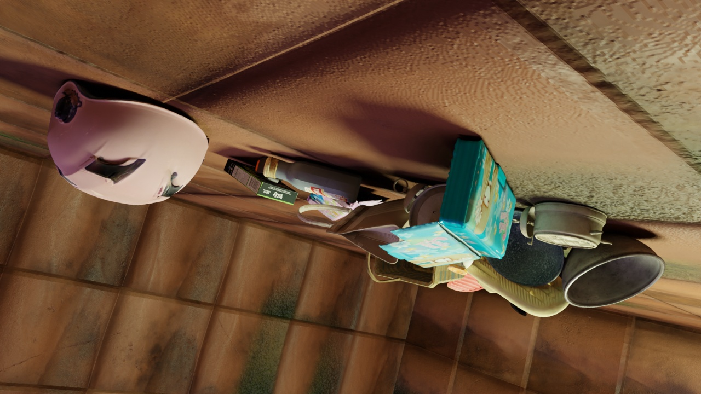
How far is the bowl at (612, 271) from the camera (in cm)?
76.5
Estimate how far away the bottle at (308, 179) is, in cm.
84.1
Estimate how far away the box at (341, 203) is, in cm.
103.2
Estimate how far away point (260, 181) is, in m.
0.941
